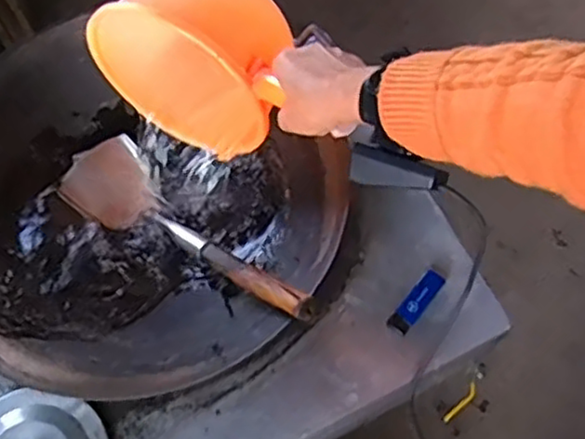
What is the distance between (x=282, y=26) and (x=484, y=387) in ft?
2.919

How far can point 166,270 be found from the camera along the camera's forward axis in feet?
2.565

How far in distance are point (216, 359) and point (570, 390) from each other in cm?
87.5

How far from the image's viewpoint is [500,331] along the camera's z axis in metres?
0.714

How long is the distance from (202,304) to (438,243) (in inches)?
10.38

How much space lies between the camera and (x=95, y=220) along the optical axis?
0.803 metres

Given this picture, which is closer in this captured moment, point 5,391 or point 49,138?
point 5,391

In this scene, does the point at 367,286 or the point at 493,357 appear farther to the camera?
the point at 493,357

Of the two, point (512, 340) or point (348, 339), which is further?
point (512, 340)

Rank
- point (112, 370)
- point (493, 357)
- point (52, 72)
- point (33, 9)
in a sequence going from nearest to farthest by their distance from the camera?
point (112, 370), point (52, 72), point (493, 357), point (33, 9)

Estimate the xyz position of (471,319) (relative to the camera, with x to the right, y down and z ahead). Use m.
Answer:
(0.187, 0.105, 0.721)

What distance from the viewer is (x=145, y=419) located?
0.693 metres

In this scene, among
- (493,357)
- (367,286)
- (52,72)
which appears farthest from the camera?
(493,357)

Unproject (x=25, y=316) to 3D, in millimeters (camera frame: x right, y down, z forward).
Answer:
(-268, 98, 713)

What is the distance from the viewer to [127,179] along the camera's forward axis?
0.829 m

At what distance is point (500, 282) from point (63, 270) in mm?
895

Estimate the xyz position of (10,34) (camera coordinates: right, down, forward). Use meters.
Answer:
(-0.644, -0.423, 1.624)

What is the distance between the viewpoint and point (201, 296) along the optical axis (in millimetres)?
756

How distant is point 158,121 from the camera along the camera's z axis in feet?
2.535

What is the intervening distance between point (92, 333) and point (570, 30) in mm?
1497

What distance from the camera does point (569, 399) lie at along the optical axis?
1268 millimetres

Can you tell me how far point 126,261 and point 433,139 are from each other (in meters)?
0.444

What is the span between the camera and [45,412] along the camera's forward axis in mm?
697
